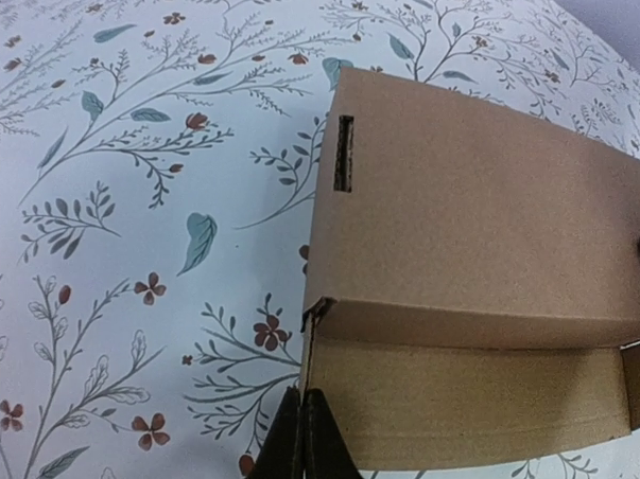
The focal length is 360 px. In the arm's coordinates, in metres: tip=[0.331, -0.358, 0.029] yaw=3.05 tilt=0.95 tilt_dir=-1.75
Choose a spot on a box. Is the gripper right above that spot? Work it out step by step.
Box: pixel (474, 296)
Where the gripper would land: (294, 405)
Offset right in the picture ≈ 0.044 m
Offset up in the picture ≈ 0.026 m
Picture right, in the arm's axes = (cos(yaw), sin(yaw)) = (cos(3.05), sin(3.05)) = (-0.996, 0.091)
Picture up, in the arm's axes = (-sin(yaw), cos(yaw)) = (-0.091, -0.996)
Move = offset right × picture right + offset up × picture up = 0.044 × (-0.996, 0.091) + 0.026 × (-0.091, -0.996) = (-0.046, -0.022) m
Goal = tip + move = (0.331, -0.358) + (-0.046, -0.022) = (0.285, -0.380) m
Distance to move = √((-0.046)² + (-0.022)²) = 0.051 m
Lined up (within 0.02 m)? 0.051 ≥ 0.02, so no
